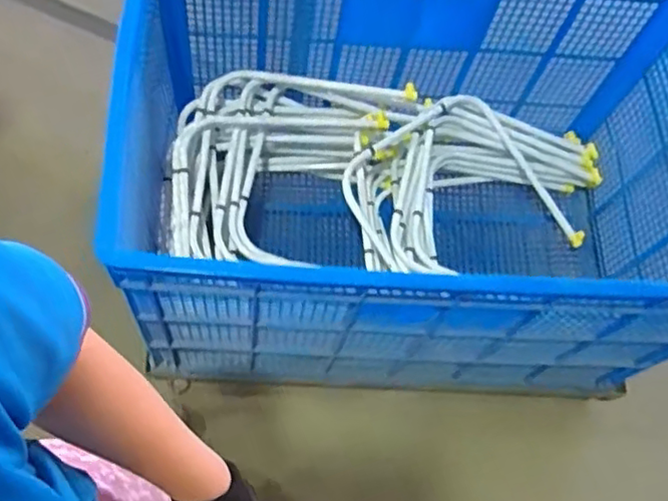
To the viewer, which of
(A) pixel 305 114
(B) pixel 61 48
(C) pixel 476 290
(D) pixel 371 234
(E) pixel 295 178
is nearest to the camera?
(C) pixel 476 290

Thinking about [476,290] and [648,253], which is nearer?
[476,290]

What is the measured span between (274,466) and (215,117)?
2.533 ft

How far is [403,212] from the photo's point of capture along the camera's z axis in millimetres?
1355

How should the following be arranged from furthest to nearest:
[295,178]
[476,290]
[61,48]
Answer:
[61,48], [295,178], [476,290]

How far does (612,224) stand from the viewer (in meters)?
1.525

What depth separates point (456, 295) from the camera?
961 millimetres

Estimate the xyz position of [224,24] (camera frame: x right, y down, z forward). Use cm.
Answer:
(-23.5, -46.2, 135.4)

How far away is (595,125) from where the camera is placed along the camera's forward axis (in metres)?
1.619

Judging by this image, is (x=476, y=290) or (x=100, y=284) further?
(x=100, y=284)

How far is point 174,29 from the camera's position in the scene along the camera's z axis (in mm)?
1322

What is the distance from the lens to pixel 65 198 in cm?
151.4

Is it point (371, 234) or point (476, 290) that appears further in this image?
point (371, 234)

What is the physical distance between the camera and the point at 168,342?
1.188m

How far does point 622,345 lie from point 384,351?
439mm

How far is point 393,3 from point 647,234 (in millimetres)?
713

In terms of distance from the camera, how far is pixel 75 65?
1.775 meters

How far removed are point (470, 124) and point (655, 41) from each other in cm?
38.6

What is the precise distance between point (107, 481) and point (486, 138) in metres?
1.282

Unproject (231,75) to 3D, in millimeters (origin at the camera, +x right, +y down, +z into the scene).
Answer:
(-230, -374, 1406)

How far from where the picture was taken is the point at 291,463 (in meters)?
1.366

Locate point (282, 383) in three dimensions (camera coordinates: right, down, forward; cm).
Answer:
(-12.4, 31.3, 142.5)

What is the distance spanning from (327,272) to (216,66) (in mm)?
765
